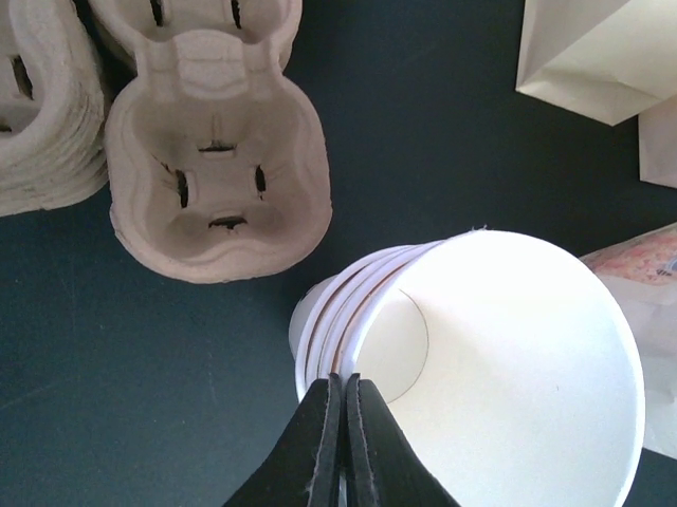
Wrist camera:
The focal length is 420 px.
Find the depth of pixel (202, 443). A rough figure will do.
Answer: 26 centimetres
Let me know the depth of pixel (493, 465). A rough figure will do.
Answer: 14 centimetres
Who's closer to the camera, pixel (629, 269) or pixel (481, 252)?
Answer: Pixel (481, 252)
